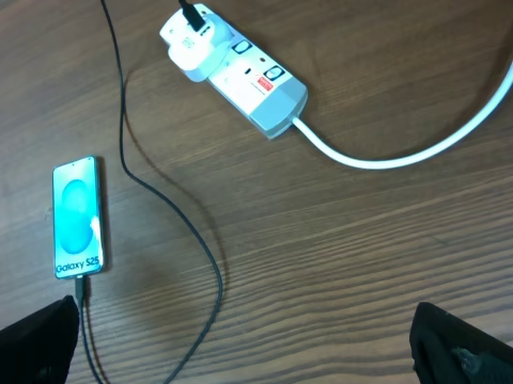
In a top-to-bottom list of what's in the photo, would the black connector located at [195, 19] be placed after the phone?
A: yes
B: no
B
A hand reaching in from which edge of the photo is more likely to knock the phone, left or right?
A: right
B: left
B
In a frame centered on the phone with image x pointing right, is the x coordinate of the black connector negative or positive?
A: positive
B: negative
A
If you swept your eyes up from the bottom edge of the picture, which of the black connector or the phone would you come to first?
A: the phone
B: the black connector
A
